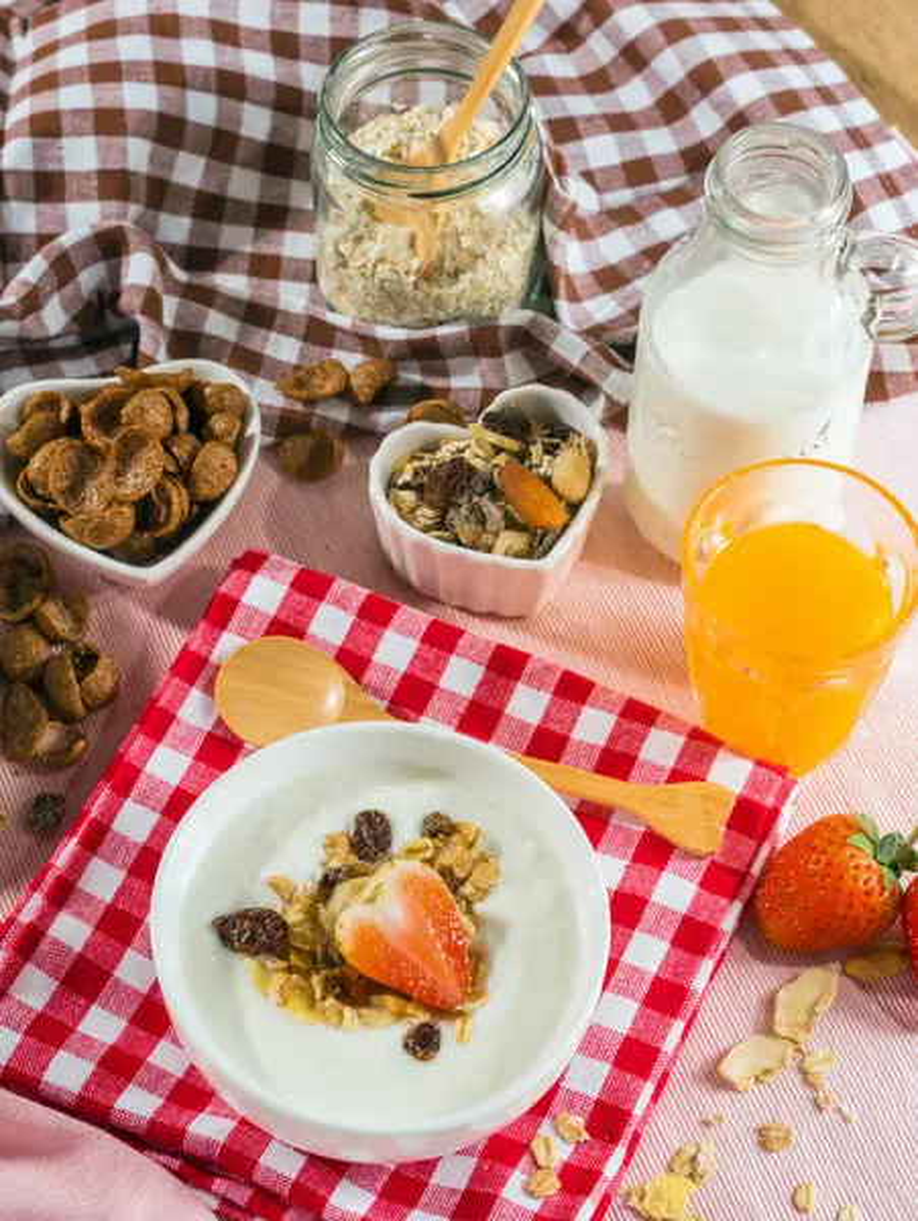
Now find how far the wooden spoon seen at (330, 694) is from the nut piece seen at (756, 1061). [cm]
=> 16.3cm.
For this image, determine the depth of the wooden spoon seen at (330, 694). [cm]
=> 77.4cm.
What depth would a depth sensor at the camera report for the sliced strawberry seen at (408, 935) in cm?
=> 70.6cm.
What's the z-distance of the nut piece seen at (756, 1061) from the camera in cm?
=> 73.8cm.
